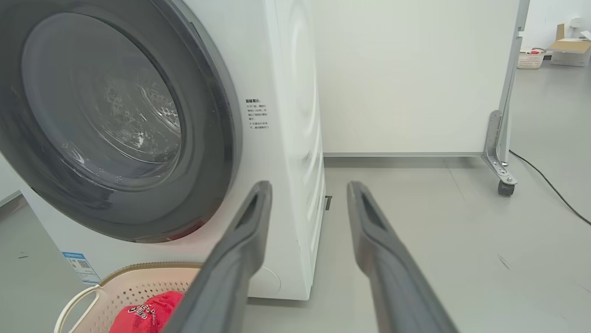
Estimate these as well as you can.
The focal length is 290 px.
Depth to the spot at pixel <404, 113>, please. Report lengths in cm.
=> About 102.0 centimeters.
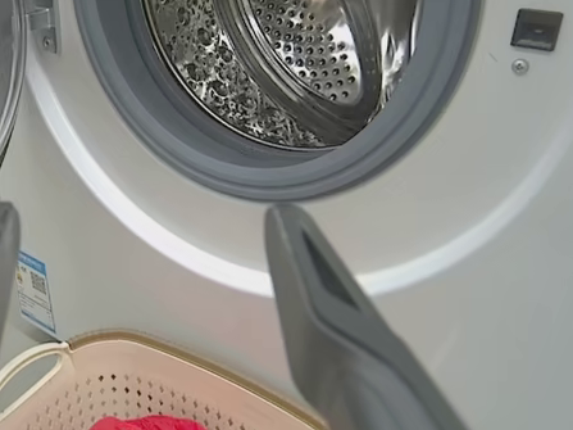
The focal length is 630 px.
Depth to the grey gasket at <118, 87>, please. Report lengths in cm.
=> About 53.7 centimeters.
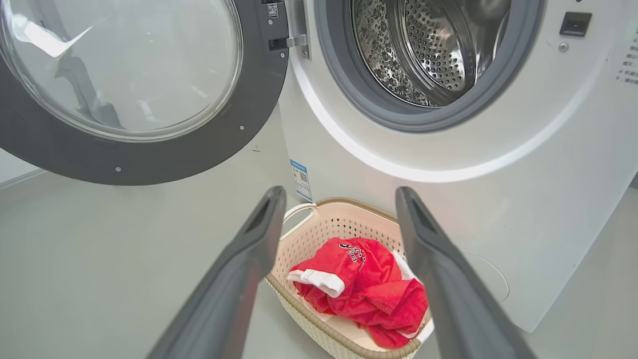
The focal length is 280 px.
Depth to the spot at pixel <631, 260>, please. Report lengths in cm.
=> About 55.4 centimeters.
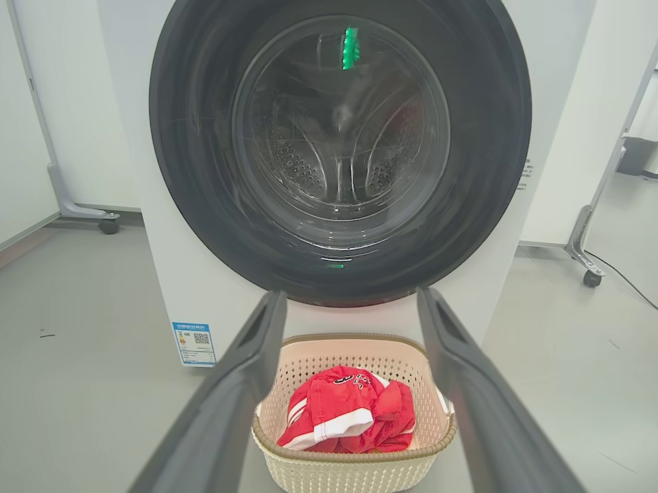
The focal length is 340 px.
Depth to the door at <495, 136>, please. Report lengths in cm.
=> About 42.6 centimeters.
